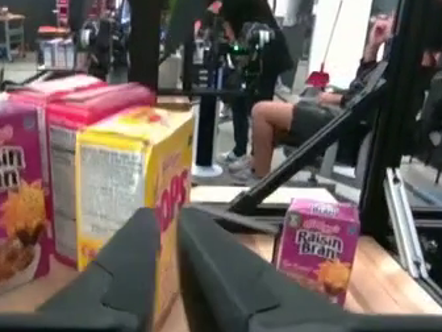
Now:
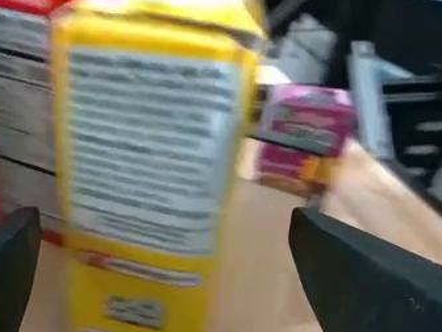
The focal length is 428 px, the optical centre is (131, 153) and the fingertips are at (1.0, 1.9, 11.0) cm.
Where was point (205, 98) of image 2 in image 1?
[132, 167]
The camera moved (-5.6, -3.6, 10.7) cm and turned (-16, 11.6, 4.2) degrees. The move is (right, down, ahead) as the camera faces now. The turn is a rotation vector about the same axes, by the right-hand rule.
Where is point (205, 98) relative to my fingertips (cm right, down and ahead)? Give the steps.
Match in image 1: (132, 167)
Lens distortion: small
With the camera's turn undone = (132, 167) rotated by (16, -11.6, -4.2) degrees = (39, 47)
Parallax in x = 39 − 205 = -166 px
Pixels from centre = 39 − 131 = -92 px
Depth = (focal length × move right − pixels from centre × move ahead) / parallax = (428 × (-5.6) − (-92) × 10.7) / (-166) = (-2396.8 − (-984.4)) / (-166) = -1412.4 / (-166) = 8.5 cm
Right of the camera = (x − centre x) × depth / focal length = (205 − 131) × 8.5 / 428 = 1.5 cm
Down from the camera = (y − centre y) × depth / focal length = (98 − 153) × 8.5 / 428 = -1.1 cm
From the fingertips = (right, down, depth) − fingertips = (1.5, -1.1, 8.5) − (1.0, 1.9, 11.0) = (0.5, -3.0, -2.5) cm
Would closing now pinch that exact spot? no
